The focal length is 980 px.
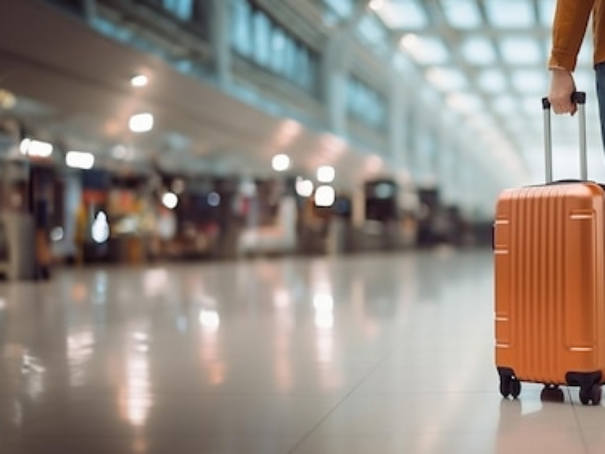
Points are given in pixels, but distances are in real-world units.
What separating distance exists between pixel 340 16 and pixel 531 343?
14.9m

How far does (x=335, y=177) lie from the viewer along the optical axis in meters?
37.8

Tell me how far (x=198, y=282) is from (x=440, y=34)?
16859mm

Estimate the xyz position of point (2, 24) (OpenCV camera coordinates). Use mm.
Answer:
(-3160, -2132, 10525)

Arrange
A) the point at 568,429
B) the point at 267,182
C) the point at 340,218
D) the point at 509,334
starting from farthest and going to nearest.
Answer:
the point at 340,218, the point at 267,182, the point at 509,334, the point at 568,429

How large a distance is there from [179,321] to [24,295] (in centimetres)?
547

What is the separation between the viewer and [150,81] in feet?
56.5

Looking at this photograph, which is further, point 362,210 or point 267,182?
point 362,210

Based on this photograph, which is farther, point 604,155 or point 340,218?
point 340,218

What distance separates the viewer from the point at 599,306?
3.39 meters

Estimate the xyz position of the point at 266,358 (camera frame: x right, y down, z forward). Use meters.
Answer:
(-0.19, 0.71, 5.30)

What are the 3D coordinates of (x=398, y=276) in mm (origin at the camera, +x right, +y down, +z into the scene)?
(1757, 901, 17864)

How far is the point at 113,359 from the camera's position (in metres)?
5.43

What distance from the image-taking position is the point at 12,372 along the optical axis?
5.00 m

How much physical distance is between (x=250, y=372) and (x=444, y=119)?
46.8 meters

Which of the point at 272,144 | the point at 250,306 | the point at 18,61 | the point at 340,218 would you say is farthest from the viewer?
the point at 340,218

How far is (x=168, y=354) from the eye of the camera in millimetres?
5576

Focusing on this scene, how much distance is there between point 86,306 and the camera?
413 inches

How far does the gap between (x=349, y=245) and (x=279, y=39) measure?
26856 mm

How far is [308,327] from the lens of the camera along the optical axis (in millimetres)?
7257

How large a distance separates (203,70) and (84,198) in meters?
13.3

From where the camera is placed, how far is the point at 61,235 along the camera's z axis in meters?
30.2

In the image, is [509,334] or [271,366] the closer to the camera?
[509,334]
